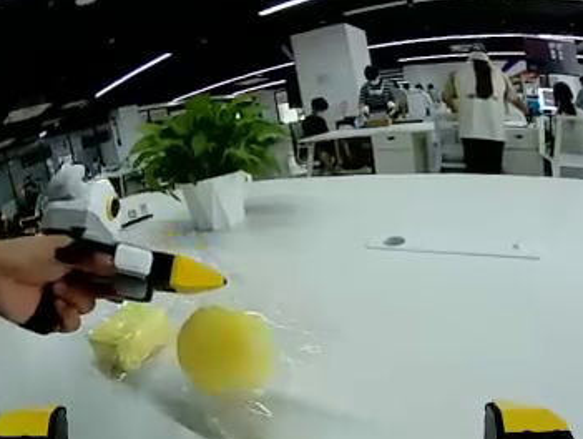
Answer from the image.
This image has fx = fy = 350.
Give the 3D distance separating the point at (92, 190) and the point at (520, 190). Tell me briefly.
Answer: I'd say 91.2cm.
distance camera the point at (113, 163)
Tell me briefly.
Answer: The point at (113, 163) sits about 579.8cm away.
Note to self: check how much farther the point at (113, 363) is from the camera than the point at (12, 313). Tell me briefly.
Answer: 12.0cm behind.
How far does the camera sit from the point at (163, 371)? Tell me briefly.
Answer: It's roughly 34.2cm from the lens.
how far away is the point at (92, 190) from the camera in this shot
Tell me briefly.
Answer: Looks like 29.1cm.
